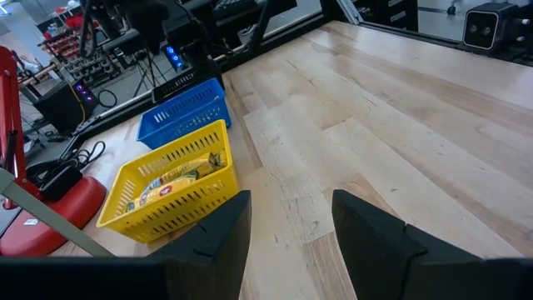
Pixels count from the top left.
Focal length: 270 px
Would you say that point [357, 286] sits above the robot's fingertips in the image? No.
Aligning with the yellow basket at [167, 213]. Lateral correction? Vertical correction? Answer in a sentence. That's 11.9 cm to the left and 10.4 cm down.
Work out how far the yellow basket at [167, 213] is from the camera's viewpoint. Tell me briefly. Estimated at 28.7 cm.
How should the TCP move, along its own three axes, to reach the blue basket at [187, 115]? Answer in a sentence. In the gripper's frame, the offset from the fingertips to the blue basket at [187, 115] is 13.6 cm to the left, 3.2 cm down and 31.1 cm forward.
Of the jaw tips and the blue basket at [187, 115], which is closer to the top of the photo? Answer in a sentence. The blue basket at [187, 115] is nearer the top of the photo than the jaw tips.
